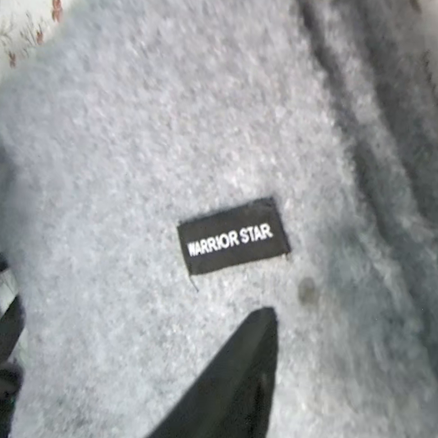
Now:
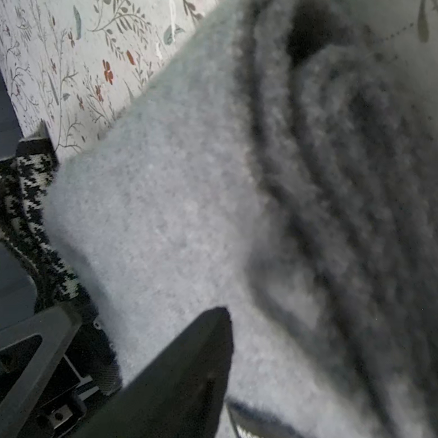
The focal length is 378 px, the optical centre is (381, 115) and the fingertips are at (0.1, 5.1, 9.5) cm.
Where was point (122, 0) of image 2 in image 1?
out of view
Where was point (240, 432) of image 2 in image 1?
[191, 246]
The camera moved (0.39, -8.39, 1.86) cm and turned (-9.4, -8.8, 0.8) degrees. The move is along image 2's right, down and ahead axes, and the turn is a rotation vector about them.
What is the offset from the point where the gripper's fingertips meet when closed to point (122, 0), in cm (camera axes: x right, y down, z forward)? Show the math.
Same point in image 1: out of view, so can't triangulate
Depth: about 22.1 cm
Right of the camera: about -15.1 cm
Down from the camera: about -6.3 cm
From the fingertips = (right, down, depth) - fingertips = (-15.1, -6.3, 22.1) - (0.1, 5.1, 9.5) = (-15.2, -11.4, 12.6) cm
Would the fingertips close on that exact spot? no
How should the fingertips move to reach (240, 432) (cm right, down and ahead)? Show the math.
Same point in image 1: (191, 246)
Lens distortion: small
Corrected for the turn = (191, 246) rotated by (9.4, 8.8, -0.8) degrees = (266, 176)
Disparity in y = 176 - 432 = -256 px
Pixels from centre = 176 - 115 = 61 px
Depth = (focal length * move down - pixels from centre * move ahead) / disparity = (378 * (-8.39) - 61 * 1.86) / (-256) = (-3171.42 - 113.46) / (-256) = -3284.88 / (-256) = 12.8 cm
Right of the camera: about -4.8 cm
Down from the camera: about 10.0 cm
From the fingertips = (right, down, depth) - fingertips = (-4.8, 10.0, 12.8) - (0.1, 5.1, 9.5) = (-4.9, 4.9, 3.3) cm
Would the fingertips close on that exact spot? no
